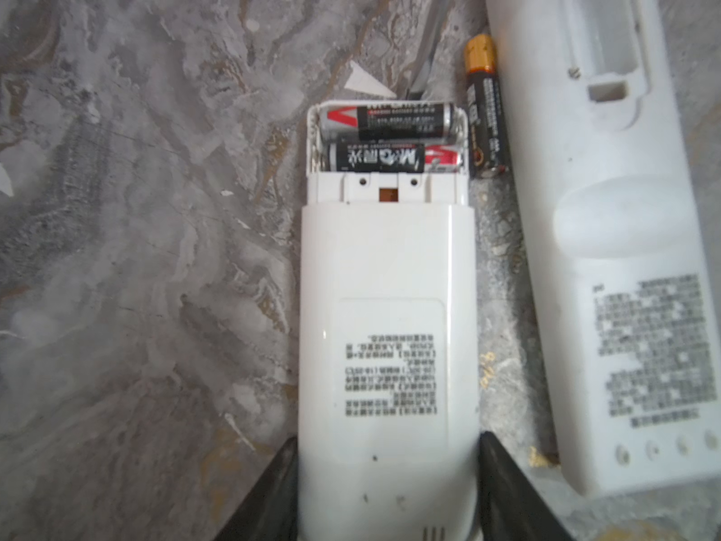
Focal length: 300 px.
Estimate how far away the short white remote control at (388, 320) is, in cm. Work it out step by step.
Real size ≈ 5.2 cm
Edges: (299, 320), (476, 320)
Size in pixels = 476 - 299 = 177 px
Depth = focal length · real size / size in pixels = 300 · 5.2 / 177 = 8.8 cm
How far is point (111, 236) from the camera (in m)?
0.105
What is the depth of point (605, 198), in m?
0.088
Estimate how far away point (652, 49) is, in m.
0.090
